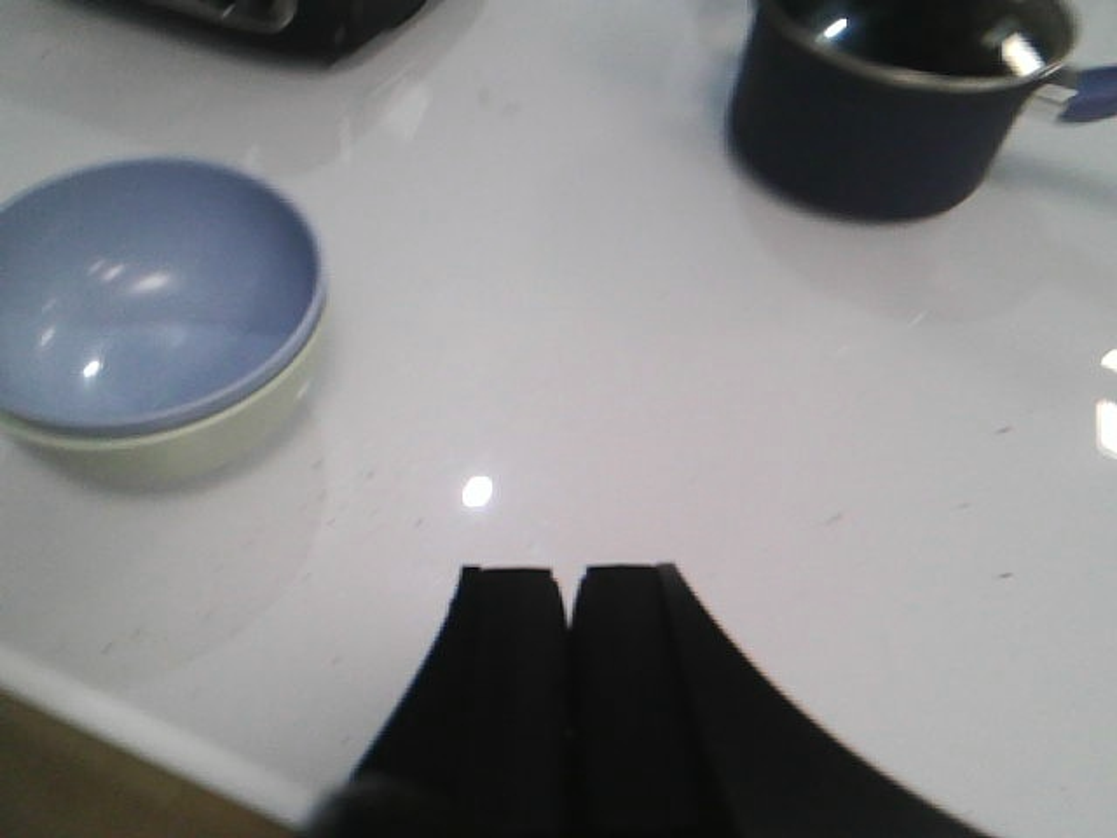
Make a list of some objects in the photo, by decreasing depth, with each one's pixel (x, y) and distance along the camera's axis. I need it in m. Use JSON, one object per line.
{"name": "black object", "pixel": [861, 109], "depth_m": 0.447}
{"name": "blue bowl", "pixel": [149, 295], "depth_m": 0.384}
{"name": "light green bowl", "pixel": [199, 447], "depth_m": 0.318}

